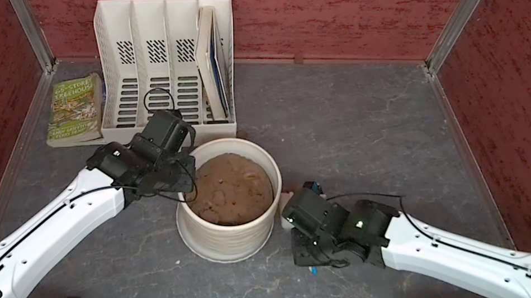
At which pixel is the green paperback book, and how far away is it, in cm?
(75, 110), 106.5 cm
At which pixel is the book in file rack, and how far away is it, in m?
(211, 49), 0.916 m
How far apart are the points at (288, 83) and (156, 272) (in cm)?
62.7
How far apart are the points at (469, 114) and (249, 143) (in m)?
0.679
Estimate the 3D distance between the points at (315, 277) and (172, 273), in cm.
29.8
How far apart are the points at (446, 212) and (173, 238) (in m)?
0.629
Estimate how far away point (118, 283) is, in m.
0.835
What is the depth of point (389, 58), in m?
1.272
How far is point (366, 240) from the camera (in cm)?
54.3
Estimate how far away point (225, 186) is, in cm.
84.9
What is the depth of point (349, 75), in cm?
121.4
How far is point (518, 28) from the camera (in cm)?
92.6
